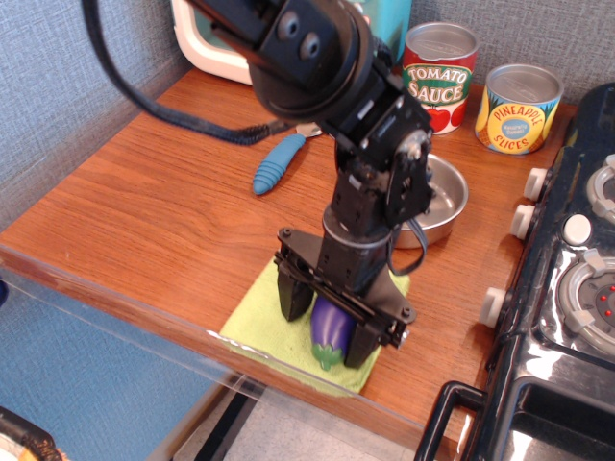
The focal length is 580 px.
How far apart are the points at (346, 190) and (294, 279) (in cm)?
9.3
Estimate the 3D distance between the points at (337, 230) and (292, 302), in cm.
9.7
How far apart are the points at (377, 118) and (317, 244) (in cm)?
14.6
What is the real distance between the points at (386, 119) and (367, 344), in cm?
16.5
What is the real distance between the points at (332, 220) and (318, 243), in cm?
5.1
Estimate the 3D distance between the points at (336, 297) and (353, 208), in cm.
8.2
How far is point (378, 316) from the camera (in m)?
0.35
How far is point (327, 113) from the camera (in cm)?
22.3
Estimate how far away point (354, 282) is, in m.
0.34
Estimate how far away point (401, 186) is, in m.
0.28
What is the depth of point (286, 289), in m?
0.38
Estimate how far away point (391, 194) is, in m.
0.28
